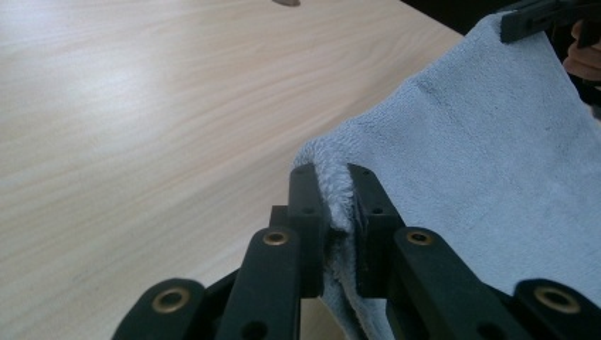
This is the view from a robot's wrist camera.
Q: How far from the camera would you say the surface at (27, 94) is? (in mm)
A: 214 mm
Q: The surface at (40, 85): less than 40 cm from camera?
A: yes
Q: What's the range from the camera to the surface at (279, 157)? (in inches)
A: 9.4 in
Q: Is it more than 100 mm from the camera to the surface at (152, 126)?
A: yes
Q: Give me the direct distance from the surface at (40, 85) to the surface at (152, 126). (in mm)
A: 86 mm
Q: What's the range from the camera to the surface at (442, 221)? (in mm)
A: 217 mm
